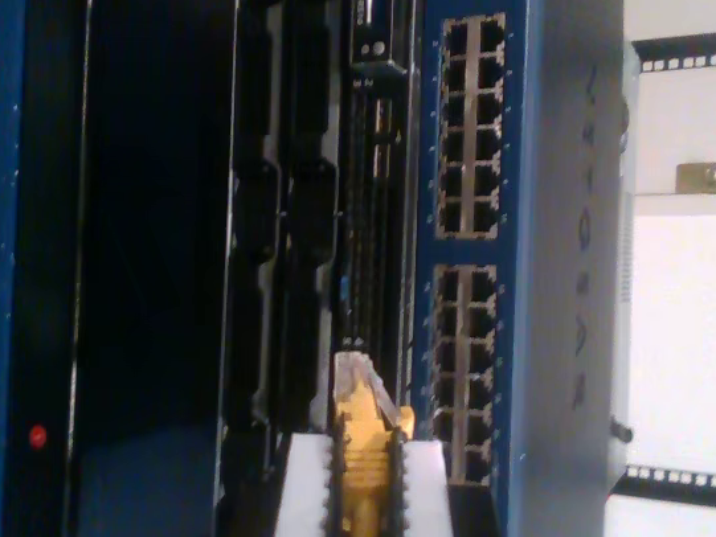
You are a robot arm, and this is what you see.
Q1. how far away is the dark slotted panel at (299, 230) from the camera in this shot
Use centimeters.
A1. It's about 34 cm away.

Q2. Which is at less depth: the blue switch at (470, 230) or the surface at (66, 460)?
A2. The blue switch at (470, 230) is in front.

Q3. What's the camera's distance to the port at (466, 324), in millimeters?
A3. Maybe 321 mm.

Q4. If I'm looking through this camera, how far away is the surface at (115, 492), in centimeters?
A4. Estimated at 40 cm.

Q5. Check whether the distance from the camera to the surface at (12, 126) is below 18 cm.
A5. No.

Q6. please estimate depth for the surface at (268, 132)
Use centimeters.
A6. About 35 cm.

